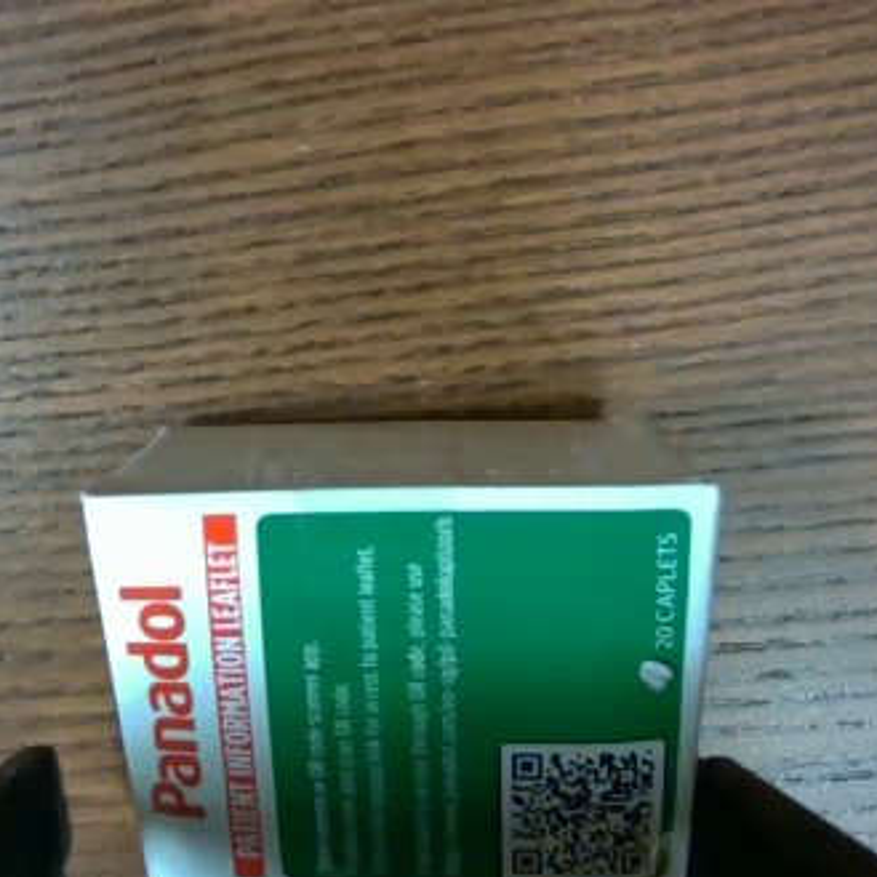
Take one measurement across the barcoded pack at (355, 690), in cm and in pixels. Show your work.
Real size ≈ 4.9 cm
Edges: (115, 690), (699, 690)
Size in the image = 699 - 115 = 584 px
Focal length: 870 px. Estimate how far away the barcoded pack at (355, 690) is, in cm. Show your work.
Depth = focal length * real size / size in the image = 870 * 4.9 / 584 = 7.3 cm
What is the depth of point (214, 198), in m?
0.09
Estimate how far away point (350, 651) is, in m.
0.07
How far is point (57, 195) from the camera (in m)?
0.09
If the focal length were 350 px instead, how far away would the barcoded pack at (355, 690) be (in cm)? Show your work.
Depth = focal length * real size / size in the image = 350 * 4.9 / 584 = 2.9 cm
